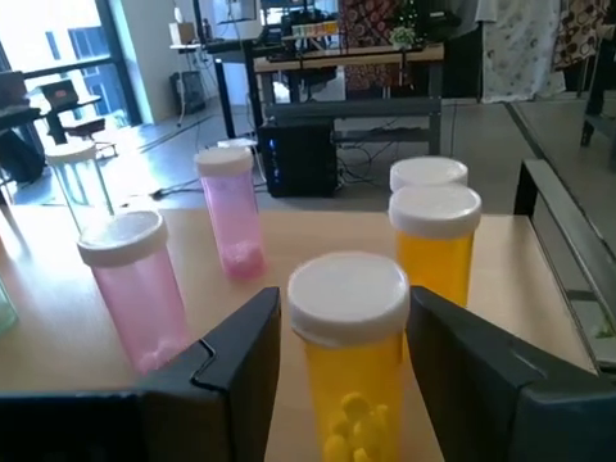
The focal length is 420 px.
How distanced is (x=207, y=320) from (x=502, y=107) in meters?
5.059

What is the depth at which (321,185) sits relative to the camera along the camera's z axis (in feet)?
9.452

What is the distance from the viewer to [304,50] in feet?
9.673

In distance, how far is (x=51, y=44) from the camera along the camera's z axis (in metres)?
4.191

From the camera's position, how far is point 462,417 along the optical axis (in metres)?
0.076

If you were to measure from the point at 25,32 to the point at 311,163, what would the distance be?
3270 mm

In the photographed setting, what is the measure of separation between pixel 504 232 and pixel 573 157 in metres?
3.470

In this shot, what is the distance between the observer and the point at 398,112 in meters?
2.869

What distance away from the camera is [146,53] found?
4941 mm

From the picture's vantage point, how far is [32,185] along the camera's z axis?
11.791 ft

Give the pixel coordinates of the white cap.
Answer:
[299, 322]

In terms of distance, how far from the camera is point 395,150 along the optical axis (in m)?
3.533

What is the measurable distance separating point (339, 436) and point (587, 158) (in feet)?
11.917

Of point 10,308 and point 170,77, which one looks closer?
point 10,308

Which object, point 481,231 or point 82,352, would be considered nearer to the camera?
point 82,352

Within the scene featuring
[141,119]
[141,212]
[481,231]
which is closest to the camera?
[141,212]

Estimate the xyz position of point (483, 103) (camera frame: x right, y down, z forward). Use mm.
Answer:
(1996, -1457, 4721)

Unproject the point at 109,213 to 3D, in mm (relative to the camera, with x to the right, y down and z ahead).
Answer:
(-122, -11, 254)
